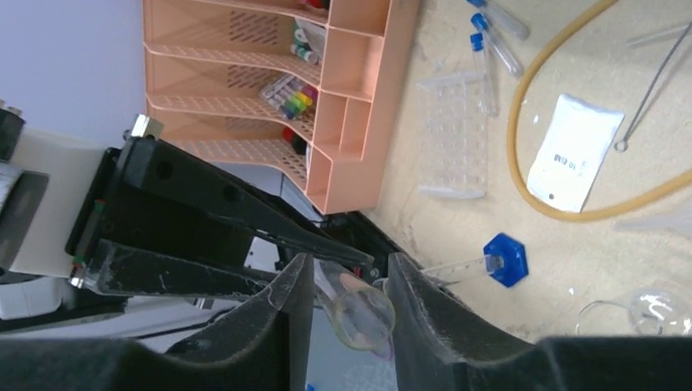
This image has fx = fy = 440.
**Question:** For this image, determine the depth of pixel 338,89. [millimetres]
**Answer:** 603 mm

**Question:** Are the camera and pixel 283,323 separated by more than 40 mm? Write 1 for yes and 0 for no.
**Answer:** 1

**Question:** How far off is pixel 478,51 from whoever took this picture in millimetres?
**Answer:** 469 mm

